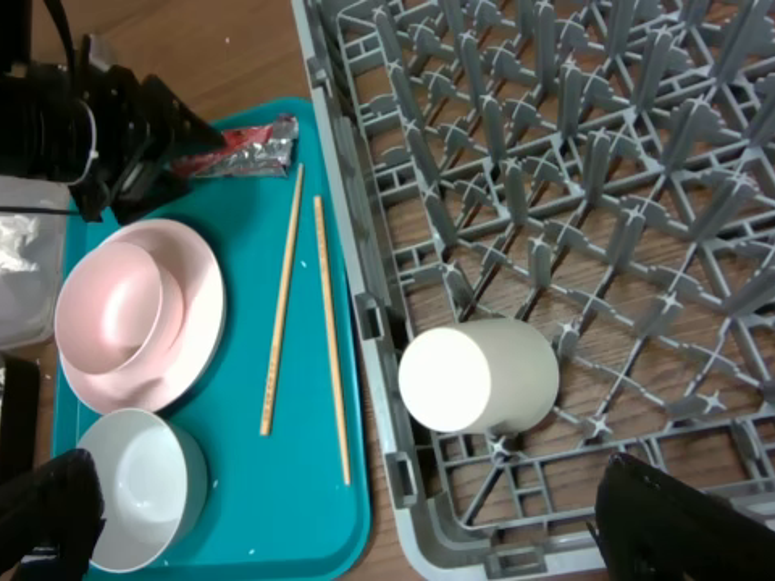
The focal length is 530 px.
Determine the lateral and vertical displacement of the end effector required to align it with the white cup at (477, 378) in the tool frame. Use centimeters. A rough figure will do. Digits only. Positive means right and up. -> 7, -8
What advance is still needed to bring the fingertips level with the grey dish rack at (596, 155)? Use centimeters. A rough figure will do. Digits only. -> 25
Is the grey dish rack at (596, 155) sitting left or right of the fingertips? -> right
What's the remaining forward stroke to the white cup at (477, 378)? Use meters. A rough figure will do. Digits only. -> 0.16
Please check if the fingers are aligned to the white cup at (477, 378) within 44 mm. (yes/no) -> no
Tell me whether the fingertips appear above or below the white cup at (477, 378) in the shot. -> below
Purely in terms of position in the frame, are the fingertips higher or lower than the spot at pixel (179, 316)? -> lower
